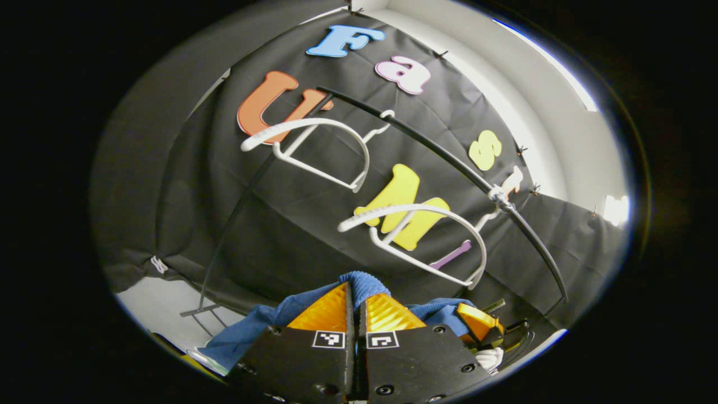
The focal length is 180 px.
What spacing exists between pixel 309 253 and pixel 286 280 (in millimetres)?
222

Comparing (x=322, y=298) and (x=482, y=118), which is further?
(x=482, y=118)

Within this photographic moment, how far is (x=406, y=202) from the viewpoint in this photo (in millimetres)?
630

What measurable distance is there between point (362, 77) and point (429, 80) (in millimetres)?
289

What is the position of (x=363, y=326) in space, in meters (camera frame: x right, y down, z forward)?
(0.004, 0.071, 0.073)

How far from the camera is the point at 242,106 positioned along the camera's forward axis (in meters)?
0.443

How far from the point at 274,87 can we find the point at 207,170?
42.6 cm

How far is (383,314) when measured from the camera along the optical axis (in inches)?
3.40

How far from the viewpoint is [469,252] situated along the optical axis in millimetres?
788

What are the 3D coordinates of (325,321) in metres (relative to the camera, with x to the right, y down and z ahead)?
(-0.017, 0.072, 0.078)

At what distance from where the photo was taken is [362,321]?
78mm

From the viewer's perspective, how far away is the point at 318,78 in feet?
1.539

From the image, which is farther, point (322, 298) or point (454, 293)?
point (454, 293)

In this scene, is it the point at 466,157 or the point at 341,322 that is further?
the point at 466,157

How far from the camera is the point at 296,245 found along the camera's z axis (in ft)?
2.106

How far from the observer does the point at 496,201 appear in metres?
0.212

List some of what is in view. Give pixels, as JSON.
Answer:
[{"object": "rail", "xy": [449, 163]}]

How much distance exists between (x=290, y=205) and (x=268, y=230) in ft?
0.480
